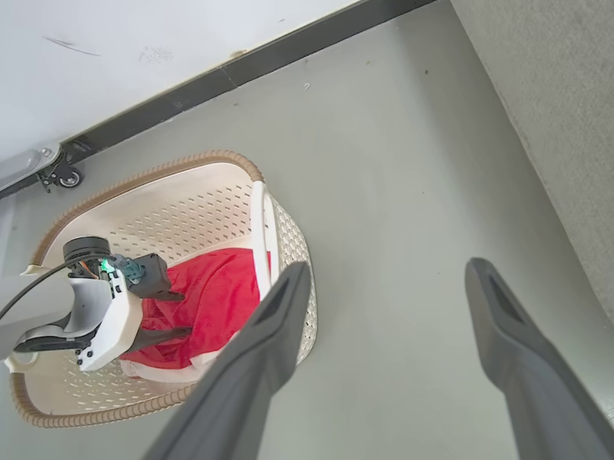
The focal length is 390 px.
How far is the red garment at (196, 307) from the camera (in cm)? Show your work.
True size ≈ 17.4 cm
Edge pixels: (150, 366), (244, 248)
Size in the image = √((244 - 150)² + (366 - 248)²) = 151 px
Distance from the camera = focal length × true size / size in the image = 390 × 17.4 / 151 = 44.9 cm
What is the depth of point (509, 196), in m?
0.45
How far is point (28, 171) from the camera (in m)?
0.62
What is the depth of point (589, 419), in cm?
6.2
